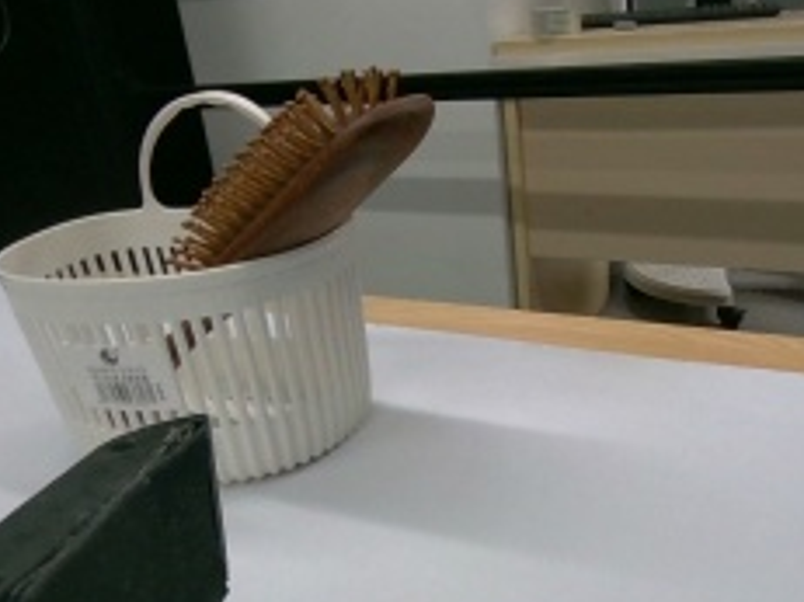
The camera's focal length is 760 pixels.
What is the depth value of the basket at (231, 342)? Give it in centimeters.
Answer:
about 30.6 centimeters
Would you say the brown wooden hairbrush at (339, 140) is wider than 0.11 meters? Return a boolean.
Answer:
false
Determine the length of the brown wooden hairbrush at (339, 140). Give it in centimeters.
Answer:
about 10.3 centimeters
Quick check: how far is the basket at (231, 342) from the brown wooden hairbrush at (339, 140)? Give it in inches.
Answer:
about 3.7 inches
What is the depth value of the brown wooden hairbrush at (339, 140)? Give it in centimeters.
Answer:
about 26.5 centimeters
